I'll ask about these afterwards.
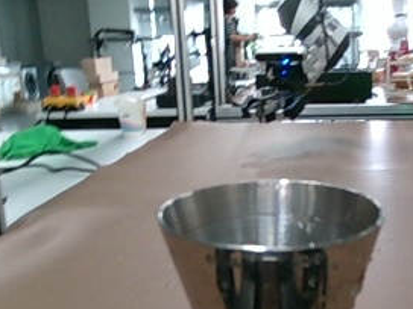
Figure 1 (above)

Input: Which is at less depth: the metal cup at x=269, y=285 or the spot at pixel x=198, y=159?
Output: the metal cup at x=269, y=285
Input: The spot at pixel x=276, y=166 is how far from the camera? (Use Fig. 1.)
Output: 1.123 meters
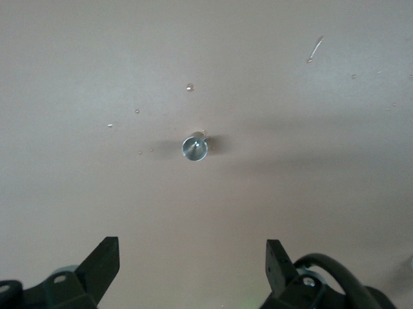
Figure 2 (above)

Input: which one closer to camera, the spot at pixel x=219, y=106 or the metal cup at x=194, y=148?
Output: the metal cup at x=194, y=148
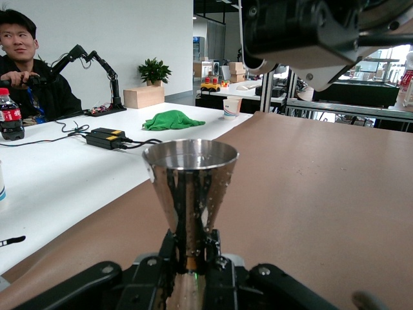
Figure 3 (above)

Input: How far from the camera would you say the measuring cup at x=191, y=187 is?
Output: 0.106 meters
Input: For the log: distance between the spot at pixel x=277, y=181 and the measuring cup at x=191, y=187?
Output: 0.501 meters
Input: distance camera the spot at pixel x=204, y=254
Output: 0.132 meters
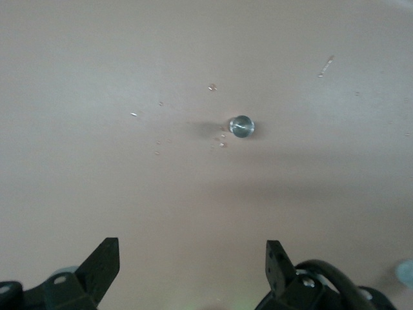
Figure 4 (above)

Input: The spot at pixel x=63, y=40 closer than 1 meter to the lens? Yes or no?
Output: yes
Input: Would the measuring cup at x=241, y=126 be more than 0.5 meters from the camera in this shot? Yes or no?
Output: yes
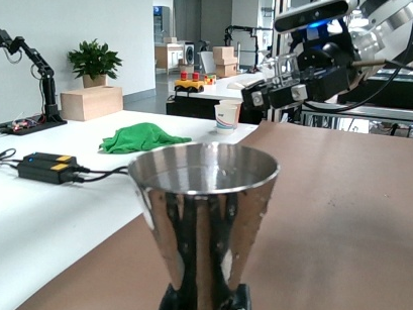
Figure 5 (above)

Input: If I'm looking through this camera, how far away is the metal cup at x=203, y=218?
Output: 0.103 meters
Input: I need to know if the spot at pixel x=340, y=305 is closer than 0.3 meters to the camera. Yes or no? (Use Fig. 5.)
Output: no
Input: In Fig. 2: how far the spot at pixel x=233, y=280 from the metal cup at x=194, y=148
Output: 0.407 meters
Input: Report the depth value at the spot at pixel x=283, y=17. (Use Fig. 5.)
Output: 0.514 meters
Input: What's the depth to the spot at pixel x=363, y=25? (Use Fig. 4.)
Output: 0.609 meters
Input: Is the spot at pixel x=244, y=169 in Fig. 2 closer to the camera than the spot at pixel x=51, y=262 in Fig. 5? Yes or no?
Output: no
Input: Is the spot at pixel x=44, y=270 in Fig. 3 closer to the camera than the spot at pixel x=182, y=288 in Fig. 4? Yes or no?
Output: yes
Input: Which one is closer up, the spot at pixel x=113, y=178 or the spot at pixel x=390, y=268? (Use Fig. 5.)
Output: the spot at pixel x=390, y=268
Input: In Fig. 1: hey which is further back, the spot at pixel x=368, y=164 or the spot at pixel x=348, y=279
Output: the spot at pixel x=368, y=164
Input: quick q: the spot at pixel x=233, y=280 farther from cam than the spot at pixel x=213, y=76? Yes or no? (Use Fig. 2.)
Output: yes
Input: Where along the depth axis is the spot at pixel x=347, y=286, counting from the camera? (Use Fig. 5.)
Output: 0.467 meters
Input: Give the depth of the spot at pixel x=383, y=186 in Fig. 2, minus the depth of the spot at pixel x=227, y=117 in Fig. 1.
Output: -1.802 meters
